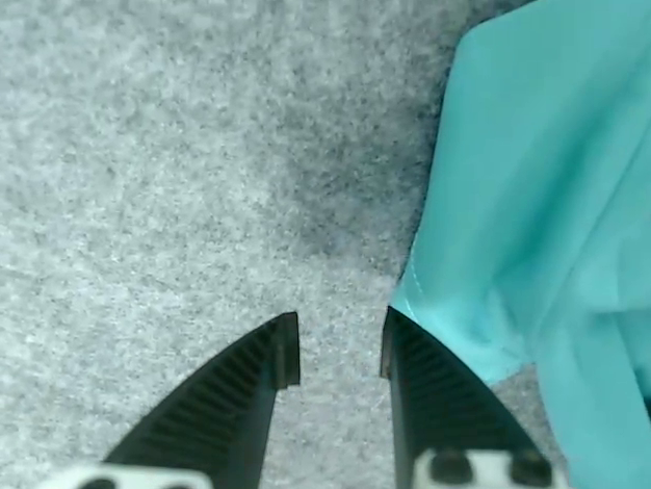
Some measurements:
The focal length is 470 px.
The depth of point [370, 254] is 14.4 centimetres.
The distance between the camera and point [76, 58] comes out to 11.3 centimetres.
Point [145, 142] has a depth from the camera of 12.3 centimetres.
Point [447, 237] lies at a distance from point [145, 142] of about 8.9 centimetres.
Between point [378, 70] and point [129, 263], the one more in the foreground is point [378, 70].
Judging by eye, point [100, 68] is 11.4 centimetres from the camera.
